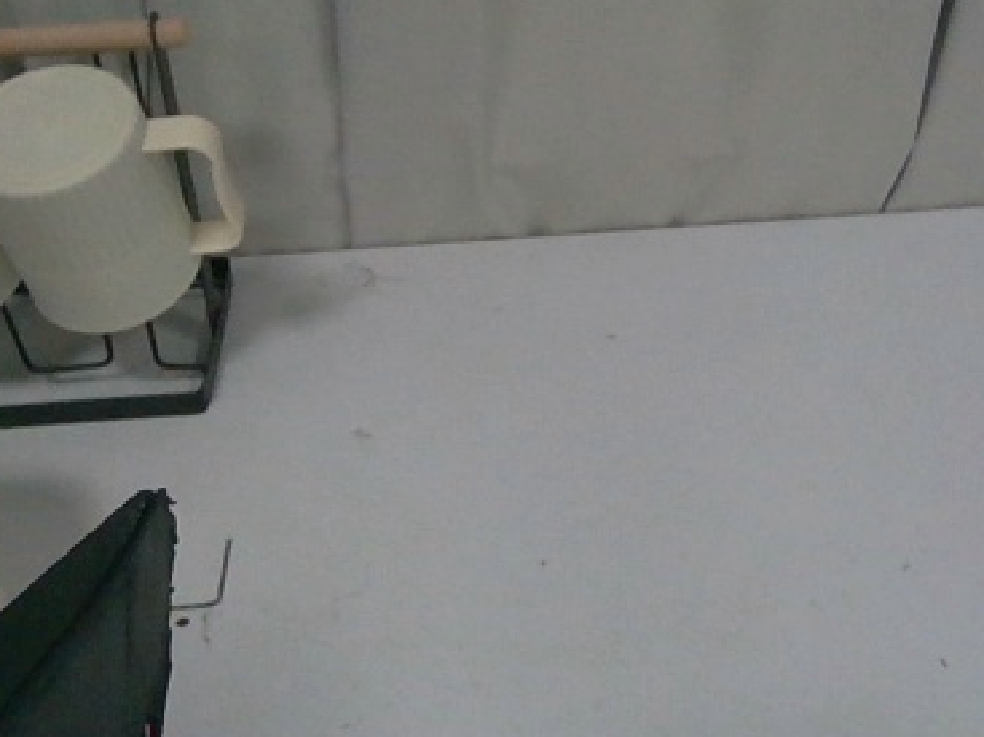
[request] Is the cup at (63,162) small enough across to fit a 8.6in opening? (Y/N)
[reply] Y.
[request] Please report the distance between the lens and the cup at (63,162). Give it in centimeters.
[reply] It's 42.5cm away.
